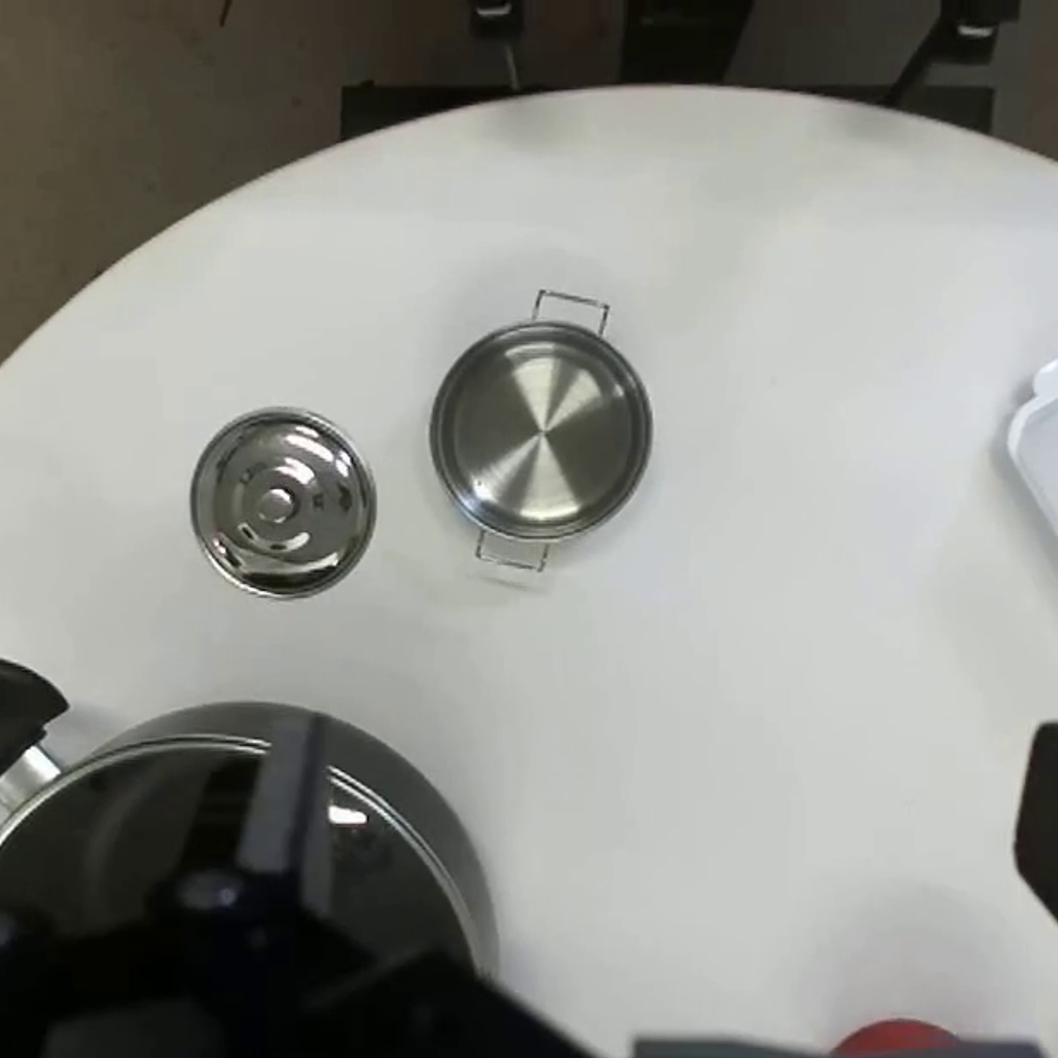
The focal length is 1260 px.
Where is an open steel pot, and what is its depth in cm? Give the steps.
Pixel: (541, 431)
Endpoints: (452, 499), (628, 363)
Apparent size = √((628 - 452)² + (499 - 363)²) = 222 px
Physical size ≈ 10.4 cm
Depth = focal length × physical size / apparent size = 1260 × 10.4 / 222 = 59.0 cm
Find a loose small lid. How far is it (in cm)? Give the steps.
Pixel: (285, 505)
Endpoints: (235, 423), (330, 587)
Apparent size = √((330 - 235)² + (587 - 423)²) = 190 px
Physical size ≈ 9.5 cm
Depth = focal length × physical size / apparent size = 1260 × 9.5 / 190 = 63.0 cm
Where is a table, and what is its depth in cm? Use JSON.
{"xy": [776, 655], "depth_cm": 62.3}
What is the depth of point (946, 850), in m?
0.620
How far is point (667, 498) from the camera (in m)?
0.622
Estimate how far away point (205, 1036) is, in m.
0.112
